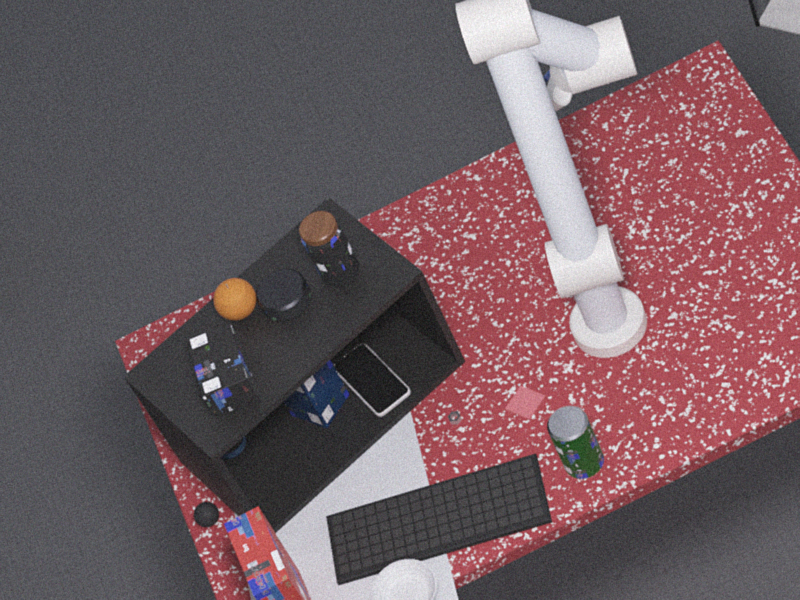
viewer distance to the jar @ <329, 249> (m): 4.15
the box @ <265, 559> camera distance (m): 4.04
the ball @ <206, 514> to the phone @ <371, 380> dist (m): 0.36
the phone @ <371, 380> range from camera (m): 4.41
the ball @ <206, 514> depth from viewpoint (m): 4.33
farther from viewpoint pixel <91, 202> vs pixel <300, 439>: pixel <91, 202>
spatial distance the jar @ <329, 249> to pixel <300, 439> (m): 0.40
